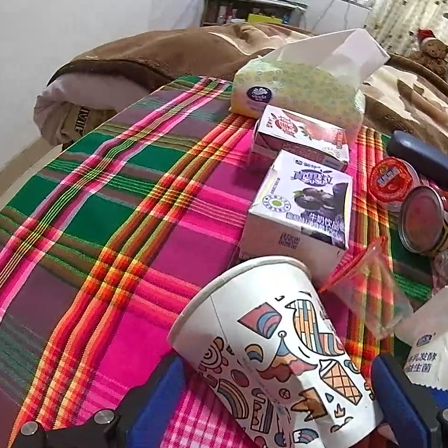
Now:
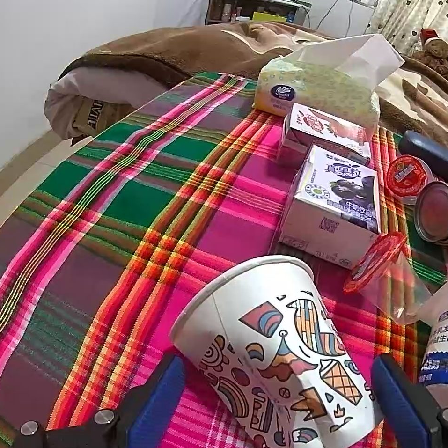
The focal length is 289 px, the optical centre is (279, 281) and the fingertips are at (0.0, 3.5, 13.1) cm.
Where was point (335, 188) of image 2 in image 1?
[300, 198]
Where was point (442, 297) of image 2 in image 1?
[421, 319]
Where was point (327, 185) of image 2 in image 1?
[290, 195]
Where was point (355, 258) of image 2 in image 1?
[324, 274]
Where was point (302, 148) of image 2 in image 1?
[272, 154]
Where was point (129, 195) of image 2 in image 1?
[90, 211]
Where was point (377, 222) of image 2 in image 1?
[346, 235]
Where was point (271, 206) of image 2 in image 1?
[235, 218]
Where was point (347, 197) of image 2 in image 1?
[311, 208]
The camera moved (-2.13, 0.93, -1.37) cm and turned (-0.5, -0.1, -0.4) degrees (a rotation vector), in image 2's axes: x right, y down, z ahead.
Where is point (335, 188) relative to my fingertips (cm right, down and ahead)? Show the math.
In image 1: (300, 198)
Lens distortion: too large to triangulate
Estimated depth ≈ 15.8 cm
Right of the camera ≈ 3.3 cm
Down from the camera ≈ -5.3 cm
From the fingertips = (right, down, depth) - fingertips = (3.3, -5.3, 15.8) - (0.0, 3.5, 13.1) = (3.3, -8.8, 2.7) cm
Would closing now pinch that exact spot? no
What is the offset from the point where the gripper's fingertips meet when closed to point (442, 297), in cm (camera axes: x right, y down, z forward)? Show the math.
In image 1: (421, 319)
Lens distortion: too large to triangulate
Estimated depth ≈ 13.9 cm
Right of the camera ≈ 8.9 cm
Down from the camera ≈ 0.9 cm
From the fingertips = (right, down, depth) - fingertips = (8.9, 0.9, 13.9) - (0.0, 3.5, 13.1) = (8.9, -2.6, 0.8) cm
Would closing now pinch that exact spot? no
